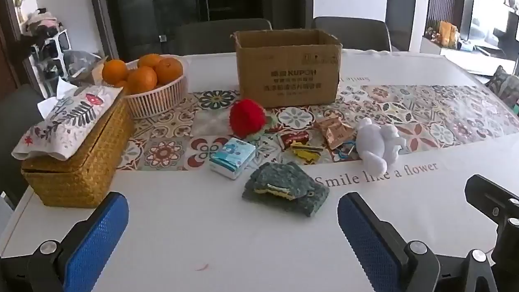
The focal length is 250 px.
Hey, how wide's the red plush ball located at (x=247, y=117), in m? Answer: Approximately 0.071 metres.
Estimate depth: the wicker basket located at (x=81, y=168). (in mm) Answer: Maybe 342 millimetres.
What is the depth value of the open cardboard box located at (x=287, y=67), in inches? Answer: Around 20.8 inches.
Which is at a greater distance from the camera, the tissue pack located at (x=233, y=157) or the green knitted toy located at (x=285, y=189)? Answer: The tissue pack, by depth.
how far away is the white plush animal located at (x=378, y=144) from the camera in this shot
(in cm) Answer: Roughly 39.8 centimetres from the viewpoint.
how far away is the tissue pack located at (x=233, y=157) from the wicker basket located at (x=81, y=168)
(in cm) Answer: About 25.3 centimetres, straight-line.
